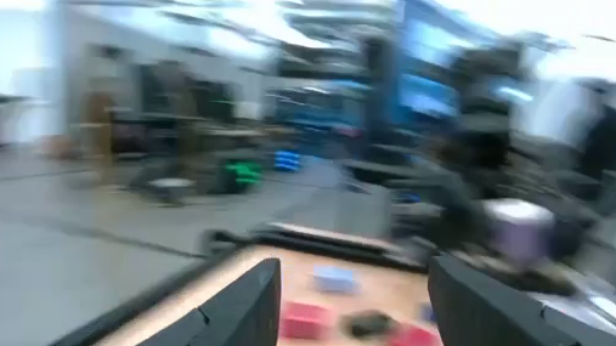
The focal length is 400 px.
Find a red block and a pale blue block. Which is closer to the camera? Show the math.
Red block: pixel (304, 317), depth ≈ 49.9 cm
Pale blue block: pixel (335, 281), depth ≈ 63.8 cm
Depths: 49.9 < 63.8
Answer: red block
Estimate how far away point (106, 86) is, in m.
4.746
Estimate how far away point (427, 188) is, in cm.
38.3
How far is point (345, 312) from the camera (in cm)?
57.5
